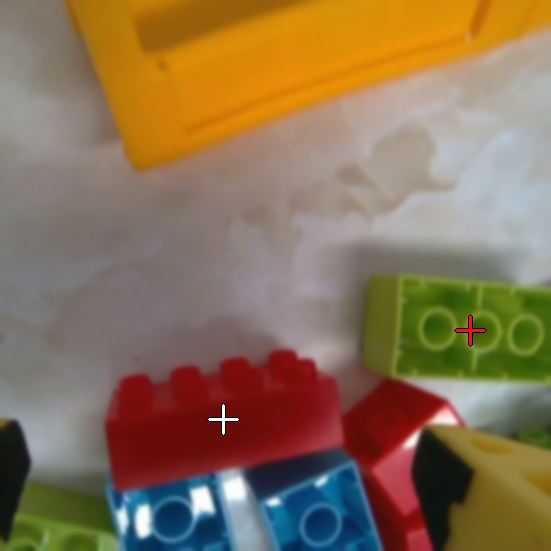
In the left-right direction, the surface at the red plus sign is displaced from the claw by 84 mm right.
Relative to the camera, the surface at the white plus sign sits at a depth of 122 mm.
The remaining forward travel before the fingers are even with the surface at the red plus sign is 59 mm.
